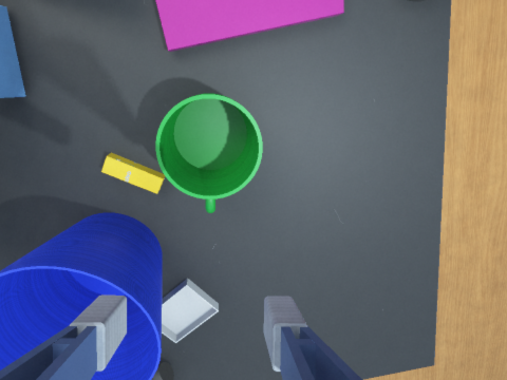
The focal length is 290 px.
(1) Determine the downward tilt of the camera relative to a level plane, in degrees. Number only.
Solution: 68
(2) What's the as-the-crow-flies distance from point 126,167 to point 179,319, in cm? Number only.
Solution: 24.0
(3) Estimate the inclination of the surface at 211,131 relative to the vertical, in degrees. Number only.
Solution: 90
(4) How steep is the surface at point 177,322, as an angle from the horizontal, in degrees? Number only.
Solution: 0
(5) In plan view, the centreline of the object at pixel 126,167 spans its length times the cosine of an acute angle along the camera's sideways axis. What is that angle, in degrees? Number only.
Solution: 27
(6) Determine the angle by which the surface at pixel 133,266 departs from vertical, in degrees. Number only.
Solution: 9
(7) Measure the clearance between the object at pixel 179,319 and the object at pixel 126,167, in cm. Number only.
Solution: 13.4
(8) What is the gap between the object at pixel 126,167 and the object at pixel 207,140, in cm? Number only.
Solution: 2.8
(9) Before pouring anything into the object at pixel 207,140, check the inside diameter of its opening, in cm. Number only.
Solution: 8.7
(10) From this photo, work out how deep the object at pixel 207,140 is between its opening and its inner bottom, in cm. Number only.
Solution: 7.3
